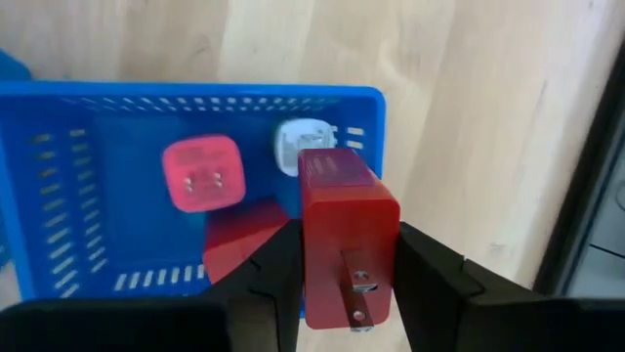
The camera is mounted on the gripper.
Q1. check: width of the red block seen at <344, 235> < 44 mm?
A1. Yes.

